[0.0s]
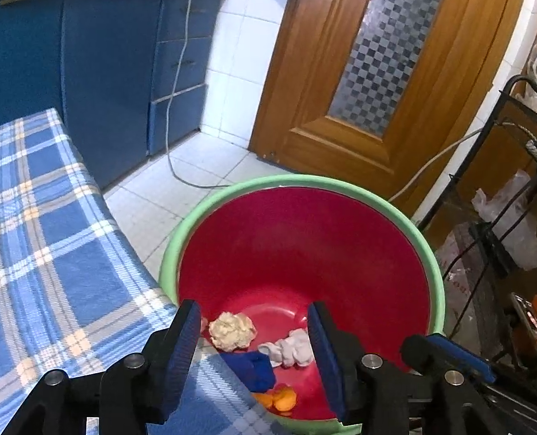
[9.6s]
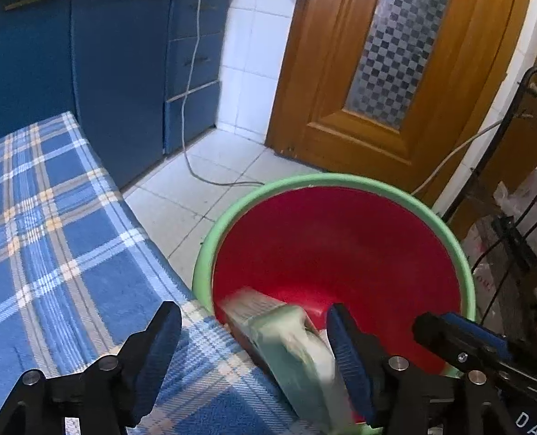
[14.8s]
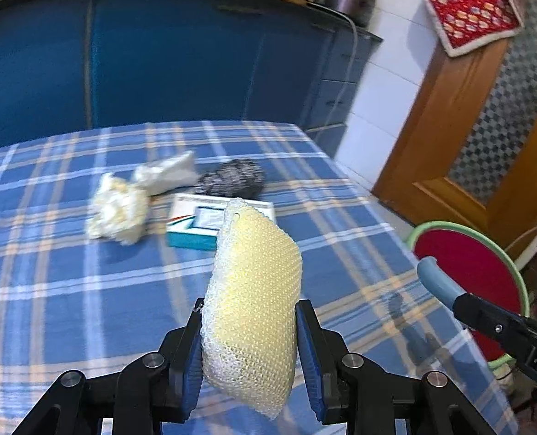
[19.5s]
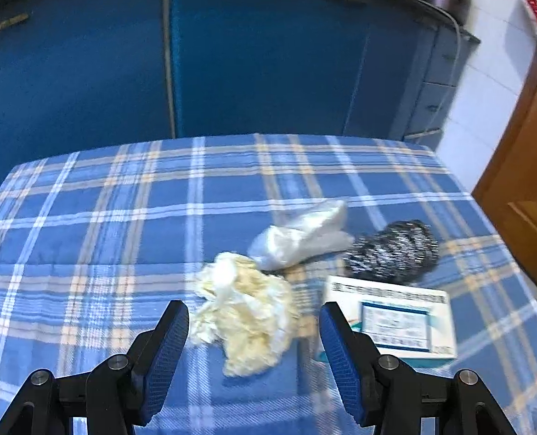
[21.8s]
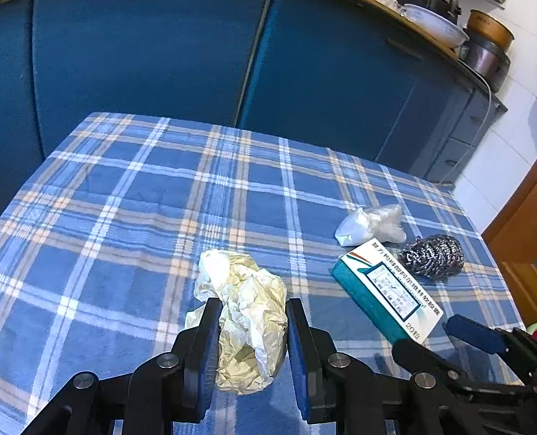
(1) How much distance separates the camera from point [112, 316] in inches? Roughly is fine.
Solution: Approximately 6 in.
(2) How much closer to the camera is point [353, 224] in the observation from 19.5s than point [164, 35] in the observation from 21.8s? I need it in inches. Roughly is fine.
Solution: 5 in.
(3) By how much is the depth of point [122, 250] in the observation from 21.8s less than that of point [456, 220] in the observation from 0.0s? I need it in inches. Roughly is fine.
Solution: 12 in.
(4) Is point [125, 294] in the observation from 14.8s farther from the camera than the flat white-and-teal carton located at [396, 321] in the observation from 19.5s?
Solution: Yes.
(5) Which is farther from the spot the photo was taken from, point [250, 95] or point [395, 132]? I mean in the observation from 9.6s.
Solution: Point [250, 95].
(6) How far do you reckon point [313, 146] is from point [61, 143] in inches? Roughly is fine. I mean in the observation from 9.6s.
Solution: Approximately 43 in.
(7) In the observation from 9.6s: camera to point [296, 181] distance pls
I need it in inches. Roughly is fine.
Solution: Approximately 11 in.
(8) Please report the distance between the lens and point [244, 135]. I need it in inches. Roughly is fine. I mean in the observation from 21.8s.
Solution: Approximately 13 in.
